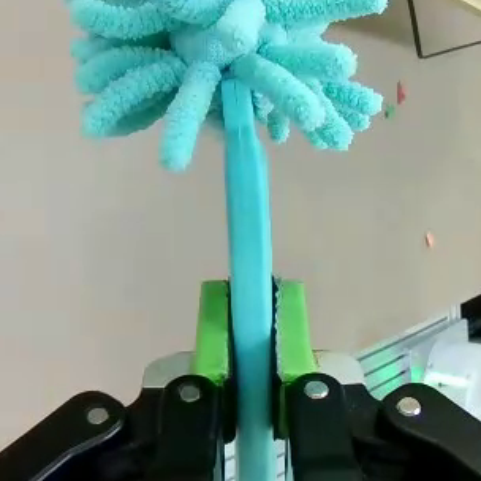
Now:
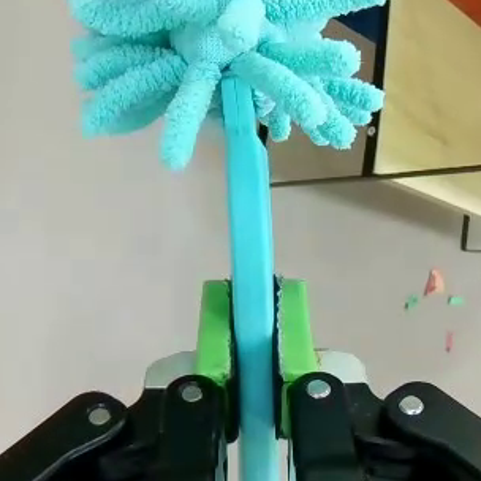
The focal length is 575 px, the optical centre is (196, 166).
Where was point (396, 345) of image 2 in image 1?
[388, 153]
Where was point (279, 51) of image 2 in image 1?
moved
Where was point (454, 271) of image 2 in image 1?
[417, 78]
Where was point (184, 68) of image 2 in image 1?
moved
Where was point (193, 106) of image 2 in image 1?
moved
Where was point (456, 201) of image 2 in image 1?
out of view
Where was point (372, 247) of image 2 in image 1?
hidden
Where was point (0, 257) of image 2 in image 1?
out of view
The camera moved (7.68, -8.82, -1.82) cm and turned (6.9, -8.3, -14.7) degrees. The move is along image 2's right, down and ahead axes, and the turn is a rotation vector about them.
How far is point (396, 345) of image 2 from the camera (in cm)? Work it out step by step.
Same point in image 1: (388, 153)
Lens distortion: too large to triangulate
Depth by eye ≈ 68.6 cm
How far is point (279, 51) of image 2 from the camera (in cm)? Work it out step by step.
Same point in image 1: it moved, so can't triangulate
Depth by eye ≈ 13.6 cm
